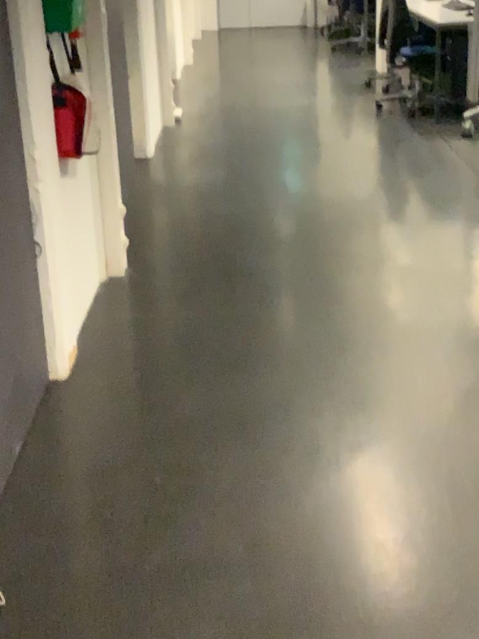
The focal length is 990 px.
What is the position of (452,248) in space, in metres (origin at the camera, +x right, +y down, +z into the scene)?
(1.00, -0.33, 4.57)

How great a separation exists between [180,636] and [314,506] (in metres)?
0.57

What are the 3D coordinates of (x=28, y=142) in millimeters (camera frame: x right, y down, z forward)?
(-635, -534, 2970)

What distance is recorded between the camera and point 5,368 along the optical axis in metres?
2.70

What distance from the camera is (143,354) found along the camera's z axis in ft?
11.8

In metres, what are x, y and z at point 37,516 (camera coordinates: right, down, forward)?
(-0.53, 0.51, 2.67)

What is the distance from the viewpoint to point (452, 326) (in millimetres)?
3735

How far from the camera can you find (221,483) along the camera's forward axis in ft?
9.13

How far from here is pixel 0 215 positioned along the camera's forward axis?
2.68 metres

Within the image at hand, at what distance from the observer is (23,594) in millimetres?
2381

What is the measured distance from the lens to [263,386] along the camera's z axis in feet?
10.9

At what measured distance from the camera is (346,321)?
3810 millimetres

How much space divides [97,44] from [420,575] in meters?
2.51

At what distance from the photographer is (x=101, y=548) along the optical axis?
2.53m
